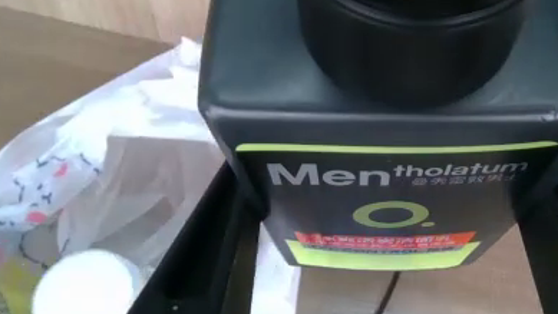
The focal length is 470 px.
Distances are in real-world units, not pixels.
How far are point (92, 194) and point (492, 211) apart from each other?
0.354 m

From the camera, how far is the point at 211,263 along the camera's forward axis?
0.089 meters

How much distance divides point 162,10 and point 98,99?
5.21 inches

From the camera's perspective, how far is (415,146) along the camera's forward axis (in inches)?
2.97

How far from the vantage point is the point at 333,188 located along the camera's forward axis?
0.301 feet

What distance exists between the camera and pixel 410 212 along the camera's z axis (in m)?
0.100

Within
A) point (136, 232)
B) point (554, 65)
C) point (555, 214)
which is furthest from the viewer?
point (136, 232)

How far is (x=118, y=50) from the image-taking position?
1.464 ft

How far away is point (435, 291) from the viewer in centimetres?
35.5

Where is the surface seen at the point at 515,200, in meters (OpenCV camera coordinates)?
(0.049, 0.009, 0.091)

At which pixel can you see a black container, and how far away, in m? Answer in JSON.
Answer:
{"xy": [398, 79], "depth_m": 0.063}

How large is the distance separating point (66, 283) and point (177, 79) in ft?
0.454

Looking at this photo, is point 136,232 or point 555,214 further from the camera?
point 136,232

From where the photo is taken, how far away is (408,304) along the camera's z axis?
0.352 metres

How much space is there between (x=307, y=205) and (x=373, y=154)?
1.04 inches

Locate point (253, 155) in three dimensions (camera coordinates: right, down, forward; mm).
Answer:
(-4, 0, 83)

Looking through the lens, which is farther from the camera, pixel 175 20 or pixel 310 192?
pixel 175 20

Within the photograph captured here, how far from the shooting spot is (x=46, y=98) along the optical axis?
1.386ft
